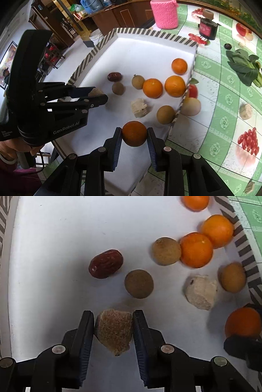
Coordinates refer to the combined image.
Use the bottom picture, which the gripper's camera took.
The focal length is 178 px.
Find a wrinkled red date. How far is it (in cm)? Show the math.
Pixel: (106, 263)
Endpoints: (89, 272), (122, 257)
Size in the image = √((122 − 89)² + (272 − 257)²) = 36 px
Real size ≈ 2.9 cm
Depth = focal length × real size ÷ size in the image = 178 × 2.9 ÷ 36 = 14.3 cm
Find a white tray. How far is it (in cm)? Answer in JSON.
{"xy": [91, 202], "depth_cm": 17.1}
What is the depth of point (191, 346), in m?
0.130
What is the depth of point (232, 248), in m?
0.153
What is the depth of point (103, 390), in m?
0.116
